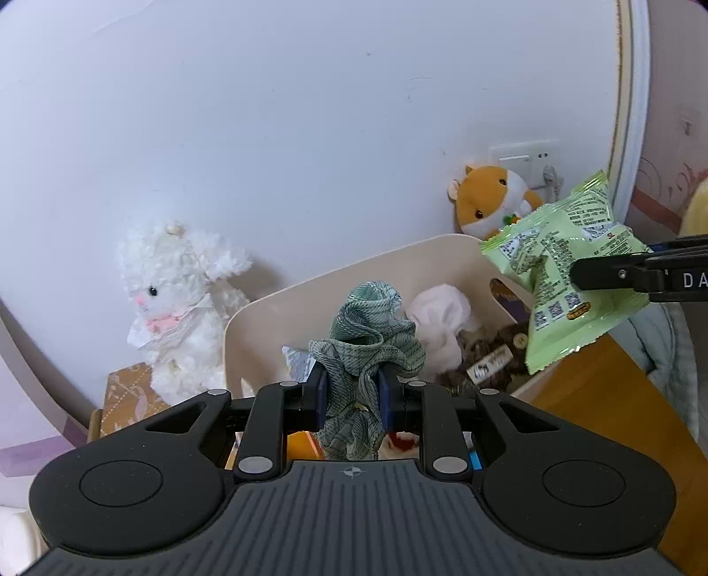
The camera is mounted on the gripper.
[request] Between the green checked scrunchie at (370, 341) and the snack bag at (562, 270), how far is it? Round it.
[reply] 13 cm
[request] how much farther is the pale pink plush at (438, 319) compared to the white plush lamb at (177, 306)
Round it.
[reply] 6 cm
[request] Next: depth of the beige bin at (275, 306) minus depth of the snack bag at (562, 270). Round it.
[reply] 17 cm
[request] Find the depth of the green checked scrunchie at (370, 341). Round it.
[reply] 15 cm
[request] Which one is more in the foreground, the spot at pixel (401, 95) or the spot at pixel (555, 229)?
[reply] the spot at pixel (555, 229)
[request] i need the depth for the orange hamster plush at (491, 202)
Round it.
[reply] 40 cm
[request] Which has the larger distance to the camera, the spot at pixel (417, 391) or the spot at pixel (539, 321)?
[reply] the spot at pixel (539, 321)
